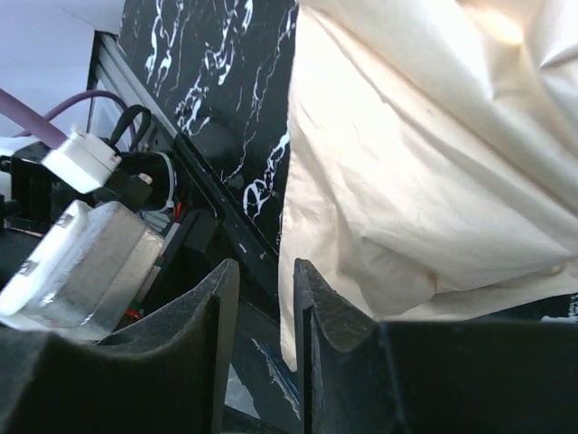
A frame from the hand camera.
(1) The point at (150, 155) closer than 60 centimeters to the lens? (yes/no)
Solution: Yes
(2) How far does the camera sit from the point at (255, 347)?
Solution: 33.3 centimeters or so.
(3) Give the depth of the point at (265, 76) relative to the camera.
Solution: Estimated at 30.9 centimeters.
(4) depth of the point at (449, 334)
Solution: It's about 3.4 centimeters away.
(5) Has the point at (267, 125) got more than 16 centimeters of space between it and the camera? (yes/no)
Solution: Yes
